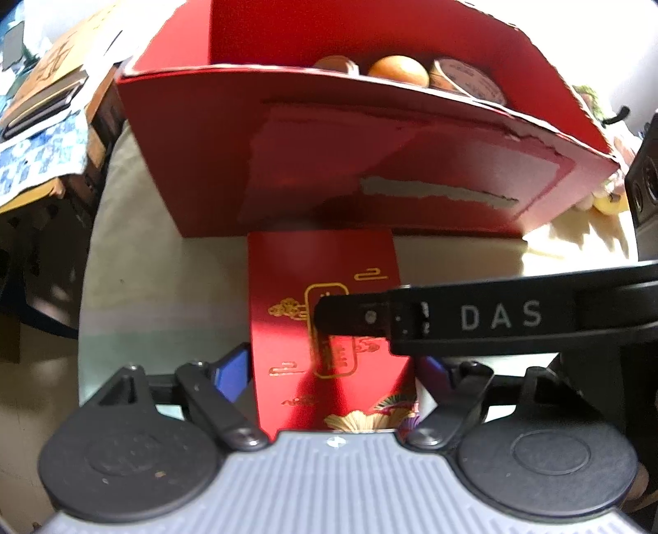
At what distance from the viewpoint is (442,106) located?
0.103 metres

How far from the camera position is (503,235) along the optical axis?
0.794 feet

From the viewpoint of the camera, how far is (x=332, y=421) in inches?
4.96

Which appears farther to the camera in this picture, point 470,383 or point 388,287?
point 388,287

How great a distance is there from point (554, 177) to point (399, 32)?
19.6 cm

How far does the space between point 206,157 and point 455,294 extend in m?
0.113

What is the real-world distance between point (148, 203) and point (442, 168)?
0.649 feet

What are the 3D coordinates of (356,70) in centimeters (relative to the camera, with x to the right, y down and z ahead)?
(1.5, -17.5, 22.1)

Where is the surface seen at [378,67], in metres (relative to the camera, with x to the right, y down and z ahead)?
(0.035, -0.181, 0.223)

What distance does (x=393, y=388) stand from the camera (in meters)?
0.134

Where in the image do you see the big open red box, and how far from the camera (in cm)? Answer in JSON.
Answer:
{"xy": [369, 164], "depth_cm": 13.7}

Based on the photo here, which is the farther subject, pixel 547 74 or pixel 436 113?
pixel 547 74

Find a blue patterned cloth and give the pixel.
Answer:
[37, 164]

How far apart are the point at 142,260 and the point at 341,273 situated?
13.7 centimetres

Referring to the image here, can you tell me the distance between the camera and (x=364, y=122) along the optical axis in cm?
11.0

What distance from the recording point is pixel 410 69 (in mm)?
220

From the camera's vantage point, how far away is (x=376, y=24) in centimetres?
20.9

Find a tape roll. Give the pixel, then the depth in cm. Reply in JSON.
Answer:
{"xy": [469, 82], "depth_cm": 26.7}

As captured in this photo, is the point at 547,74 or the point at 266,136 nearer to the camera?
the point at 266,136

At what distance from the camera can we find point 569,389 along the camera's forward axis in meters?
0.067
